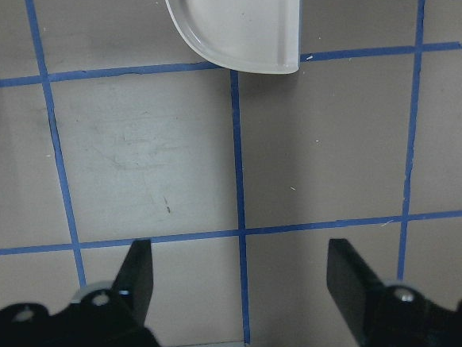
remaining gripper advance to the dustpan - 33.0 cm.
